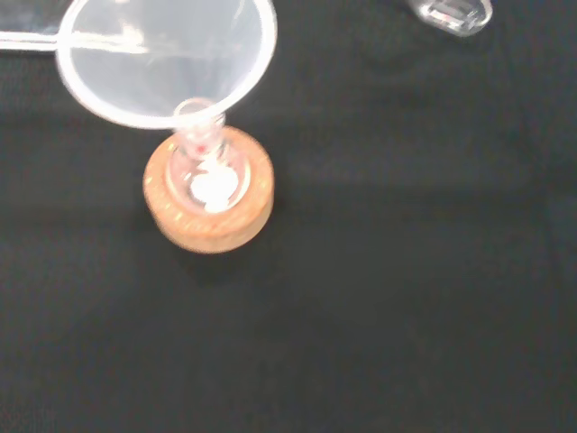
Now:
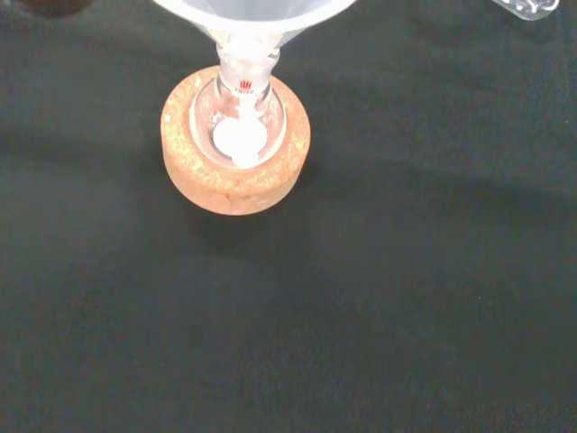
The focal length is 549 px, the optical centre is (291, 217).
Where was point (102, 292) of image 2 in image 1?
[115, 333]
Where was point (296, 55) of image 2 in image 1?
[258, 104]
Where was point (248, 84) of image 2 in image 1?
[203, 148]
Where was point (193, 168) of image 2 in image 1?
[175, 219]
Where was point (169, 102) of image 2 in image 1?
[149, 167]
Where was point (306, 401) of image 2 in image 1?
[297, 403]
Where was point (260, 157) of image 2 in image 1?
[230, 201]
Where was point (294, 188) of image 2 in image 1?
[268, 221]
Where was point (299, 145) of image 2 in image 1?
[264, 185]
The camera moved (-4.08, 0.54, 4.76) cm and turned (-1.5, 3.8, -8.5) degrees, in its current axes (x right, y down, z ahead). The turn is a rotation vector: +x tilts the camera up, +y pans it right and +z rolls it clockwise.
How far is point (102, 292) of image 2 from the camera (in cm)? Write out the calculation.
In image 1: (115, 333)
Lens distortion: small
With the camera's turn undone = (115, 333) rotated by (1.5, -3.8, 8.5) degrees = (60, 290)
Disparity in x = 60 - 102 = -42 px
Pixels from centre = 60 - 291 = -231 px
Depth = (focal length × move right - pixels from centre × move ahead) / disparity = (549 × (-4.08) - (-231) × 4.76) / (-42) = (-2239.92 - (-1099.56)) / (-42) = -1140.36 / (-42) = 27.2 cm
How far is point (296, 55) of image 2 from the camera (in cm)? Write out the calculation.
In image 1: (258, 104)
Lens distortion: small
With the camera's turn undone = (258, 104) rotated by (1.5, -3.8, 8.5) degrees = (239, 82)
Disparity in x = 239 - 296 = -57 px
Pixels from centre = 239 - 291 = -52 px
Depth = (focal length × move right - pixels from centre × move ahead) / disparity = (549 × (-4.08) - (-52) × 4.76) / (-57) = (-2239.92 - (-247.52)) / (-57) = -1992.4 / (-57) = 35.0 cm
